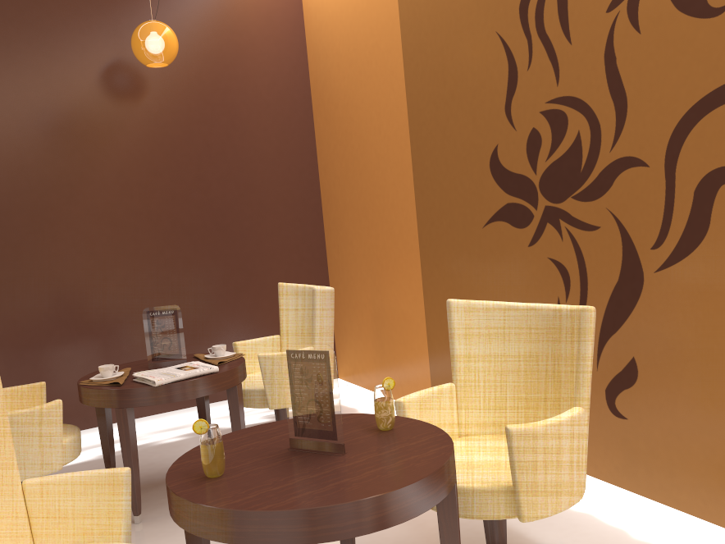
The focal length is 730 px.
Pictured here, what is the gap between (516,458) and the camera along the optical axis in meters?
2.32

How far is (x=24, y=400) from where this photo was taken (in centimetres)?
384

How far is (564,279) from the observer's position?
3372 millimetres

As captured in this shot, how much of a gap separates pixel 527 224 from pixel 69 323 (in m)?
3.24

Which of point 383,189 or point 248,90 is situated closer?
point 383,189

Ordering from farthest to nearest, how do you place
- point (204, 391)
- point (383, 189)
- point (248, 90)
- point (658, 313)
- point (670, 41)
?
point (248, 90), point (383, 189), point (204, 391), point (658, 313), point (670, 41)

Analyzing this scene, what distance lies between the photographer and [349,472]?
2.03 meters

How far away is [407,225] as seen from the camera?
4.66 meters

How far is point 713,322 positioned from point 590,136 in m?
0.95

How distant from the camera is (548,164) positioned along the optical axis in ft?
11.1

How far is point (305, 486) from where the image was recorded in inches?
76.5

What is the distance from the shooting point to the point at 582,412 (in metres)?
2.44

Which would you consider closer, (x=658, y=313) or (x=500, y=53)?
(x=658, y=313)

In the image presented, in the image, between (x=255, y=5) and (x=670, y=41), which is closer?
(x=670, y=41)

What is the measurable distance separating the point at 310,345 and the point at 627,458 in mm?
1700

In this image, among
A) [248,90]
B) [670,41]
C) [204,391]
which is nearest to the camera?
[670,41]

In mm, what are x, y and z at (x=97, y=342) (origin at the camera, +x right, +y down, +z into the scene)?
(-1868, 497, 5120)

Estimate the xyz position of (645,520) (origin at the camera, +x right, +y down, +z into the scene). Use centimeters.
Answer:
(120, 105, 307)

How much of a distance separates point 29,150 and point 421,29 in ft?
8.91

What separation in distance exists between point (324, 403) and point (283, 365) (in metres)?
0.18

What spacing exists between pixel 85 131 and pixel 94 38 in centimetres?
65

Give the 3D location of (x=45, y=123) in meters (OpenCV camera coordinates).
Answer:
(-2.14, -1.00, 4.93)

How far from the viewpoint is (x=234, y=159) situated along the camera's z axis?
18.3 feet
